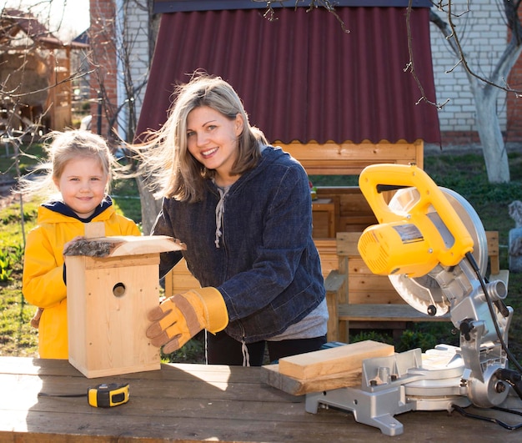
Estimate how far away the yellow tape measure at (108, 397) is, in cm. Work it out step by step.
Edge pixels: (87, 397), (129, 394)
Actual span ≈ 13.2 cm
Span in pixels = √((129 − 87)² + (397 − 394)²) = 42 px
Focal length ≈ 770 px
Depth = focal length × actual span ÷ span in pixels = 770 × 13.2 ÷ 42 = 242.0 cm
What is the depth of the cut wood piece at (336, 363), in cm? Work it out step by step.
Edge pixels: (279, 372), (394, 349)
Actual span ≈ 35.4 cm
Span in pixels = √((394 − 279)² + (372 − 349)²) = 117 px
Depth = focal length × actual span ÷ span in pixels = 770 × 35.4 ÷ 117 = 233.0 cm
